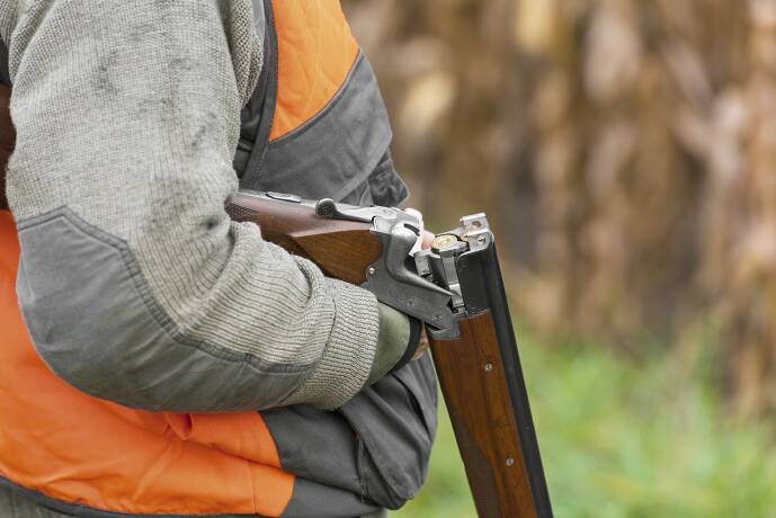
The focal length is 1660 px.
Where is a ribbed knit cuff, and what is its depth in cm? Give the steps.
Pixel: (344, 349)
Edge pixels: (323, 408), (365, 289)
Size in the image = √((365 - 323)² + (408 - 289)²) = 126 px
True size ≈ 9.2 cm
Depth = focal length × true size / size in the image = 1660 × 9.2 / 126 = 121.2 cm
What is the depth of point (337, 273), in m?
1.256
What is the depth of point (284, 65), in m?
1.213
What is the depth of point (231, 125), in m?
1.138
